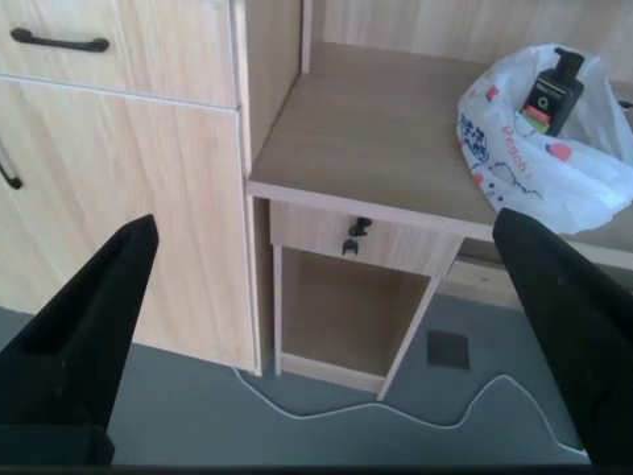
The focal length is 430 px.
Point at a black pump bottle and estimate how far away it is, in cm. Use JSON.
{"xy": [550, 93], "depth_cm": 58.3}
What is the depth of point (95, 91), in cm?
51.6
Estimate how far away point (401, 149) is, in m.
0.611
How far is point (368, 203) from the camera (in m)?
0.546
